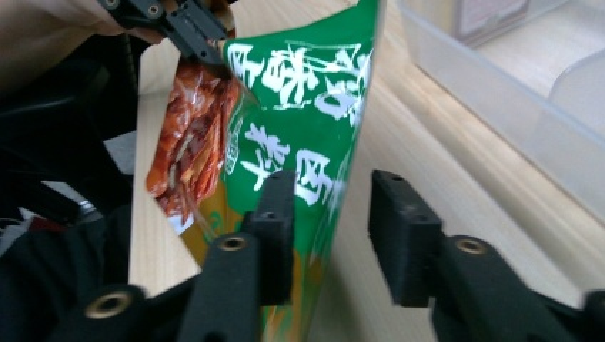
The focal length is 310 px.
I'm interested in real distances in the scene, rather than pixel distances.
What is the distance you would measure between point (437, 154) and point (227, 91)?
0.13 m

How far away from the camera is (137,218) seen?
0.802ft

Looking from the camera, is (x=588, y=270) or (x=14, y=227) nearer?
(x=588, y=270)

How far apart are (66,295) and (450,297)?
30.0 cm

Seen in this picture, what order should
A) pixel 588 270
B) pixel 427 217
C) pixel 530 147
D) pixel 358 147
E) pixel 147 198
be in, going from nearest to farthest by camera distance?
pixel 427 217 < pixel 588 270 < pixel 530 147 < pixel 358 147 < pixel 147 198

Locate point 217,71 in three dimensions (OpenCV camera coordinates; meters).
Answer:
(-0.047, -0.055, 0.170)

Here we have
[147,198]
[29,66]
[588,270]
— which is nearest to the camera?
[588,270]

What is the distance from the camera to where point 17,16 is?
26.2 centimetres

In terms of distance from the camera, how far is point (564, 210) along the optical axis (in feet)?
0.50

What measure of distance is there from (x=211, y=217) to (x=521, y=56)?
9.33 inches

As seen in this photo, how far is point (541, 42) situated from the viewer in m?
0.22

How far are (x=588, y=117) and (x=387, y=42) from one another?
6.47 inches

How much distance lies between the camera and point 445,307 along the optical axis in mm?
67

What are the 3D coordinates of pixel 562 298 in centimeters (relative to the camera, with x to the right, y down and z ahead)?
(11.3, 5.5, 13.3)

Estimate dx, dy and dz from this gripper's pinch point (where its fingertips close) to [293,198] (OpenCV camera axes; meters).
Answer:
(-0.011, 0.001, -0.032)

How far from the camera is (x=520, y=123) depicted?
0.16 m

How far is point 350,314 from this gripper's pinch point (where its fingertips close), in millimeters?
81

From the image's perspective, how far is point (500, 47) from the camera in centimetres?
23.0

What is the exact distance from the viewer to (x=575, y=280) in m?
0.14

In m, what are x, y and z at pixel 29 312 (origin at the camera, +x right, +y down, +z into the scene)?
(-0.202, 0.105, 0.228)

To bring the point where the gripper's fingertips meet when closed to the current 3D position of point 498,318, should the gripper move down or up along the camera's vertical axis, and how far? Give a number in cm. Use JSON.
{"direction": "down", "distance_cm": 1.7}

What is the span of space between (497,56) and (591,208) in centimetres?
12.8

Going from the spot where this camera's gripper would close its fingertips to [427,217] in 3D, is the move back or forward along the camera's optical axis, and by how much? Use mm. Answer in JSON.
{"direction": "back", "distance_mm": 39}

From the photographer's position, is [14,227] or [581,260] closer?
[581,260]

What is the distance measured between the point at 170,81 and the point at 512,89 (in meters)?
0.34

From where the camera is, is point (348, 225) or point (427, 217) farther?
point (348, 225)

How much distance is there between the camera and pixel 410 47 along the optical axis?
0.23 m
